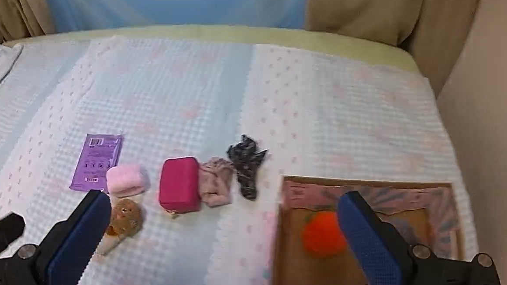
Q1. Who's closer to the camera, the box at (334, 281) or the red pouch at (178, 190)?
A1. Closer: the box

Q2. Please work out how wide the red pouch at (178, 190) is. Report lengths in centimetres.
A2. Around 6.8 cm across.

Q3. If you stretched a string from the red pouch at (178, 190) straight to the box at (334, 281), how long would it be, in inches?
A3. Roughly 11.8 in in a straight line.

